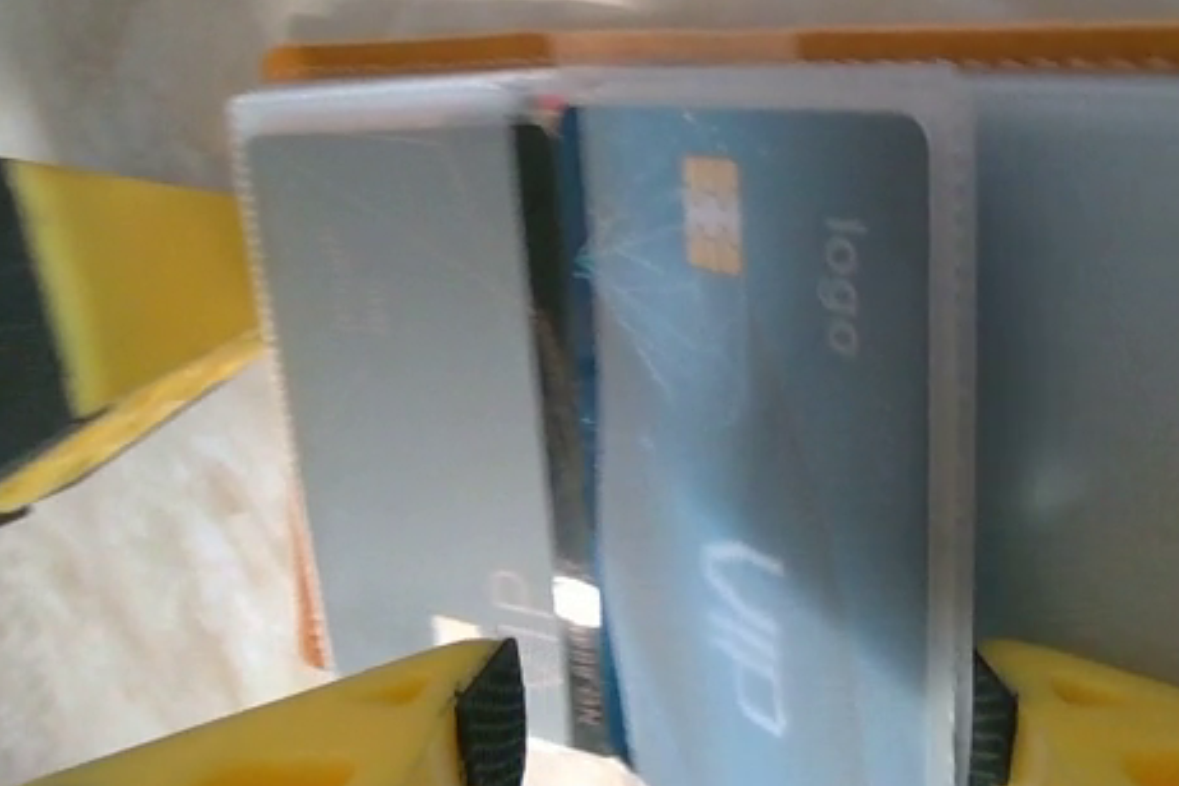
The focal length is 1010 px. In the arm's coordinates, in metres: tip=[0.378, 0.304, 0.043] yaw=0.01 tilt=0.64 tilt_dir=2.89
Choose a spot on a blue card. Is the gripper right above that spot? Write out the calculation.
Blue card: pixel (759, 455)
Where the gripper would land: (803, 630)
Gap right in the picture ≈ -0.006 m
Gap up in the picture ≈ 0.017 m
Picture right, in the arm's axes = (cos(yaw), sin(yaw)) = (cos(0.01), sin(0.01)) = (1.000, 0.010)
Picture up, in the arm's axes = (-sin(yaw), cos(yaw)) = (-0.010, 1.000)
Move = gap right × picture right + gap up × picture up = -0.006 × (1.000, 0.010) + 0.017 × (-0.010, 1.000) = (-0.006, 0.017) m
Target = tip + move = (0.378, 0.304) + (-0.006, 0.017) = (0.372, 0.321) m
Length of the move = √((-0.006)² + 0.017²) = 0.018 m
Lined up (within 0.02 m)? 0.018 < 0.02, so yes
